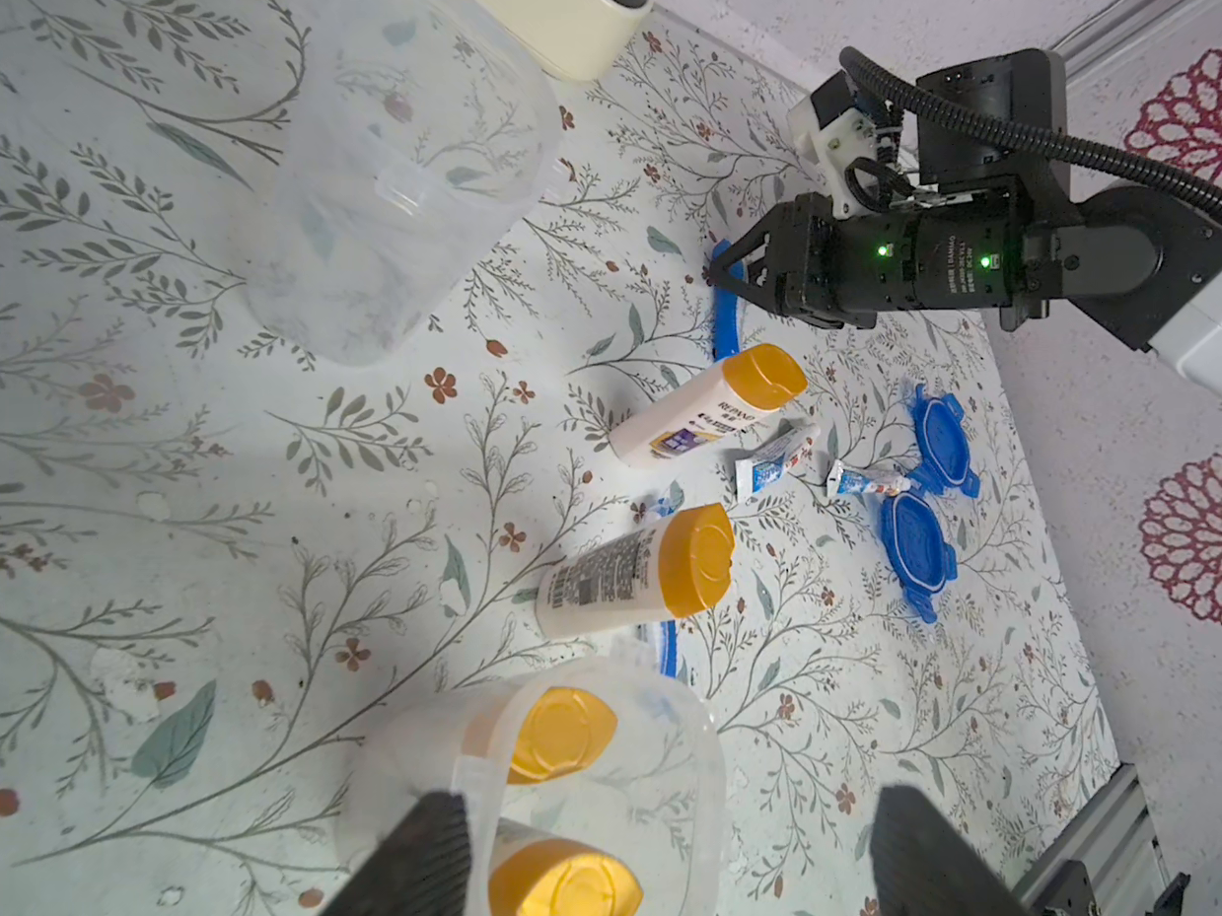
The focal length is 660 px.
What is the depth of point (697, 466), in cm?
41.7
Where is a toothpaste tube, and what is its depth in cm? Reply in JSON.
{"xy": [783, 455], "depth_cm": 45.6}
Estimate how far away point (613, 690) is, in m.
0.198
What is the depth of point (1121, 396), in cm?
75.6
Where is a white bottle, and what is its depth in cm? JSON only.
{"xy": [751, 385], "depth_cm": 31.4}
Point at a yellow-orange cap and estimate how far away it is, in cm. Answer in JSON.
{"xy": [698, 540], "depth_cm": 25.3}
